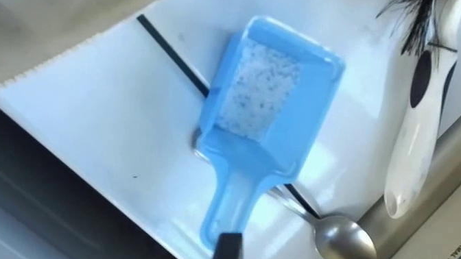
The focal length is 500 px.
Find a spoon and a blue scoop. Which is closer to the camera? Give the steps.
Spoon: at (343, 241), depth ≈ 35.5 cm
Blue scoop: at (279, 73), depth ≈ 29.2 cm
Compare the depths: 29.2 < 35.5
Answer: blue scoop
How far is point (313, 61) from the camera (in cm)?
28.1
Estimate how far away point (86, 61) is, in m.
0.26
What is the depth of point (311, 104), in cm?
28.5
